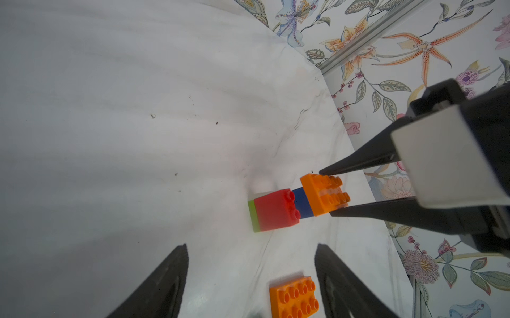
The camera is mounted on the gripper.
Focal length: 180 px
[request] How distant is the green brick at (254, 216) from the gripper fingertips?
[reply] Approximately 94 mm.
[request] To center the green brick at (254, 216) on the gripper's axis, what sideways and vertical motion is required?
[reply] 1 mm right, 52 mm down.
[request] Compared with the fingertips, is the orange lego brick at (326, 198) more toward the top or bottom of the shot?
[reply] Top.
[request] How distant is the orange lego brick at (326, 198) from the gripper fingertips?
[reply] Approximately 72 mm.
